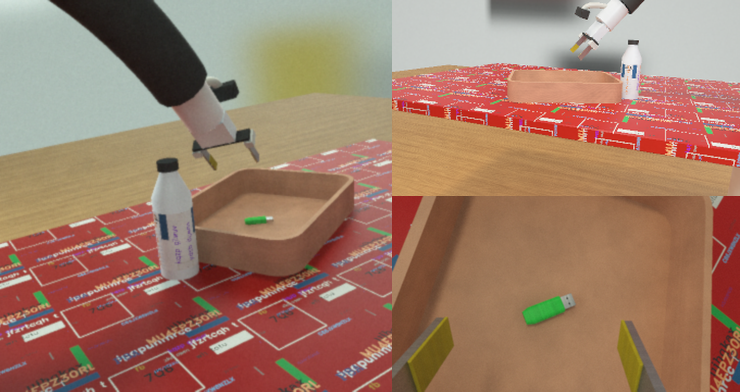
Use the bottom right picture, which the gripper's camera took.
fingertips → the USB stick @ 547,308: 112 mm.
